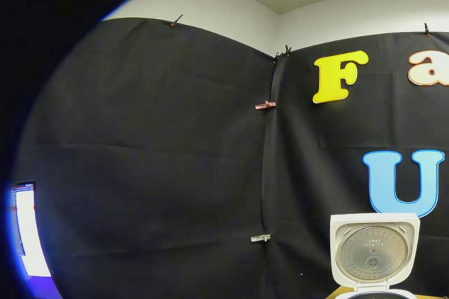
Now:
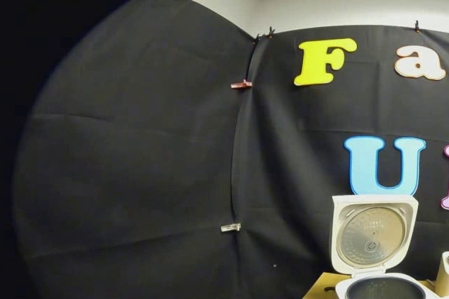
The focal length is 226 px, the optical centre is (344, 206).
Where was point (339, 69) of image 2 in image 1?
[353, 83]
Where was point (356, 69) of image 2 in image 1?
[370, 82]
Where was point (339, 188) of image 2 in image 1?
[360, 204]
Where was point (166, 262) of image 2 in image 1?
[196, 266]
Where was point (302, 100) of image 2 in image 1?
[322, 117]
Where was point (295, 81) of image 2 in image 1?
[313, 99]
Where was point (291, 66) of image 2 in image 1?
[309, 84]
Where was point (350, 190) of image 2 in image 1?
[370, 205]
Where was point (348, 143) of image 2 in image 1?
[366, 158]
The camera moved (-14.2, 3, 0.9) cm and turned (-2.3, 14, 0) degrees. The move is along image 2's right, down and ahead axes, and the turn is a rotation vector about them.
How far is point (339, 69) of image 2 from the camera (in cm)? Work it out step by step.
Same point in image 1: (353, 83)
Lens distortion: too large to triangulate
Depth by eye ≈ 81.5 cm
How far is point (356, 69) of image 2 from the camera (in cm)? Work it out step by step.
Same point in image 1: (370, 82)
Lens distortion: too large to triangulate
Depth by eye ≈ 80.9 cm
